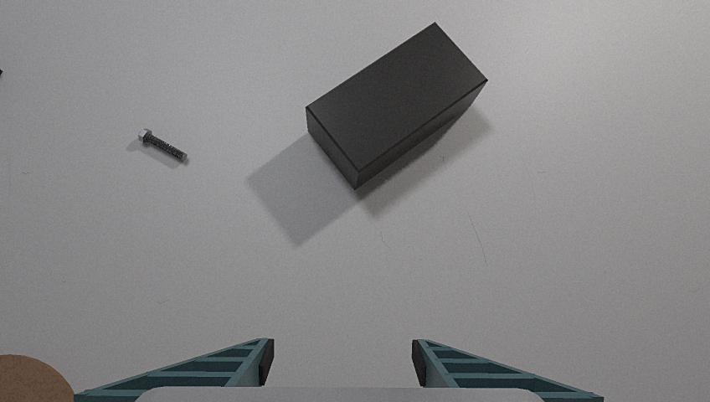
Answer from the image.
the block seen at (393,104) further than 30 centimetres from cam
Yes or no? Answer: No.
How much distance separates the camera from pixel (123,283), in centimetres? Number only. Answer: 24.5
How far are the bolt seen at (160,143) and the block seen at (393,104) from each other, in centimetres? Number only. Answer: 14.4
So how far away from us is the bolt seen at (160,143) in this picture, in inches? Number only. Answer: 10.3
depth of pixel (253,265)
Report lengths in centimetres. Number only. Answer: 25.2
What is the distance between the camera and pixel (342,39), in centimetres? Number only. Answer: 29.5
